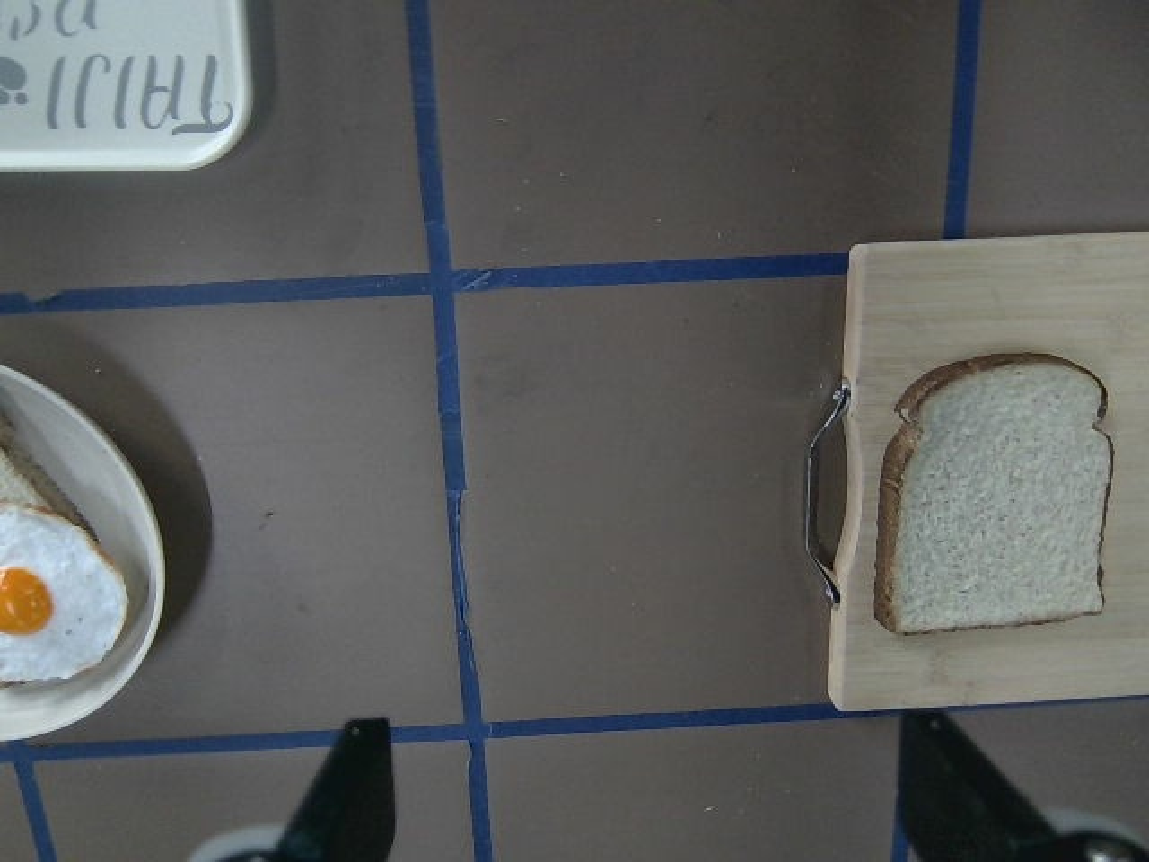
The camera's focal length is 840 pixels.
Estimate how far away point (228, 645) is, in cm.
43.2
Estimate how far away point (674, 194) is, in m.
0.377
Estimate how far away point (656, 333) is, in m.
0.393
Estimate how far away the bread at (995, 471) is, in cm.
41.8
